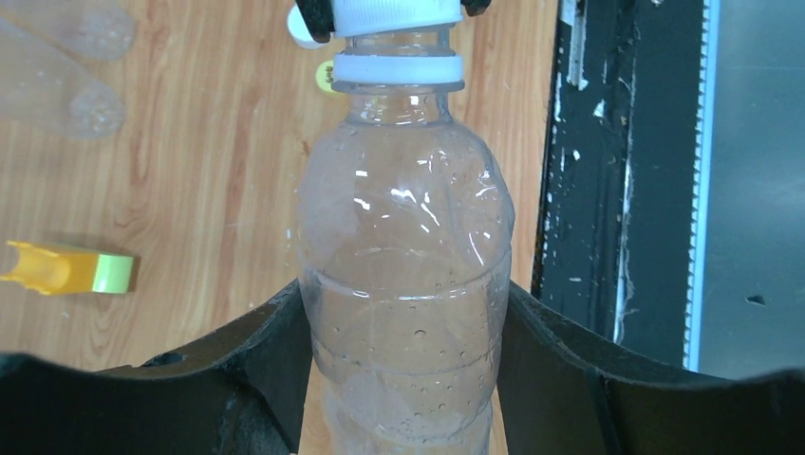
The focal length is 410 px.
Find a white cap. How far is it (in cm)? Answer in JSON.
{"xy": [370, 23], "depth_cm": 8.3}
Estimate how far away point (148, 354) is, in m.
0.360
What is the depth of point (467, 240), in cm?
9.2
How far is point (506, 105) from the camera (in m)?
0.353
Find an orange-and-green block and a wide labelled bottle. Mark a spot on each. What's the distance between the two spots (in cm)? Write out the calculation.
Orange-and-green block: at (57, 269), depth ≈ 31.3 cm
Wide labelled bottle: at (406, 210), depth ≈ 9.0 cm
Offset across the image ≈ 27.3 cm
Depth offset = 31.3 - 9.0 = 22.3 cm
Distance = sqrt(offset across the image^2 + depth offset^2) = sqrt(27.3^2 + 22.3^2) = 35.3 cm
